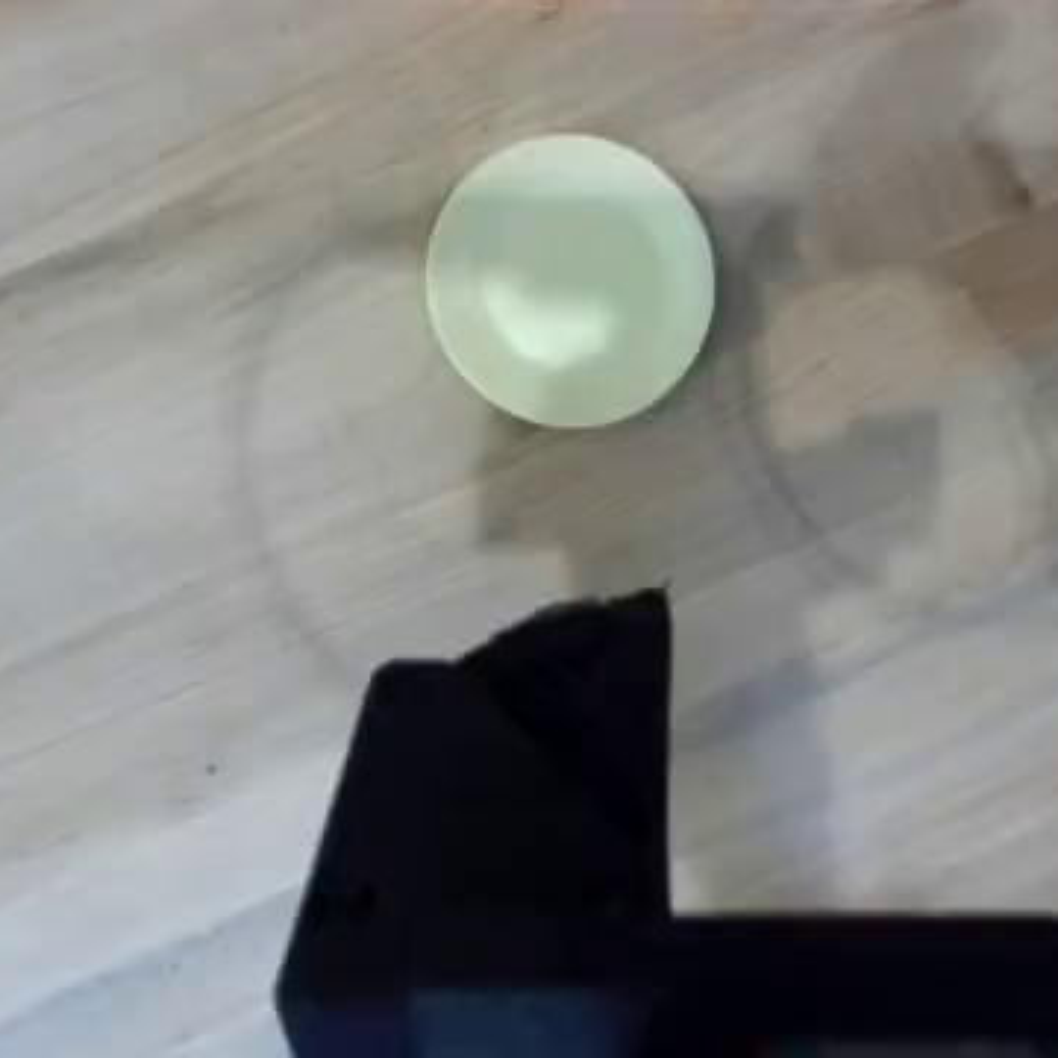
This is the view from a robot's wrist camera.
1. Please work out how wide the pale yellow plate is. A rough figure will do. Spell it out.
eleven centimetres
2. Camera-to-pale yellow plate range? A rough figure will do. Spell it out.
forty-three centimetres
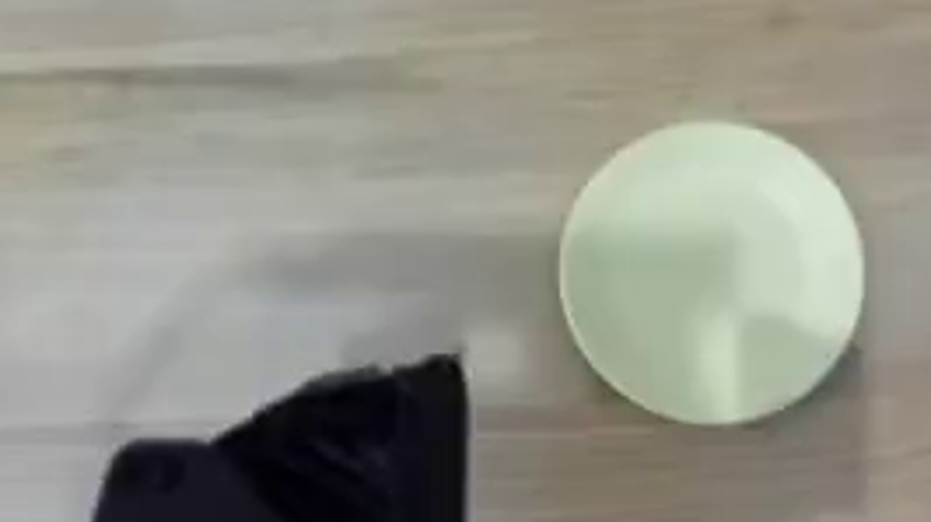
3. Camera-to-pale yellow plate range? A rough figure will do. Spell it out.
forty-nine centimetres
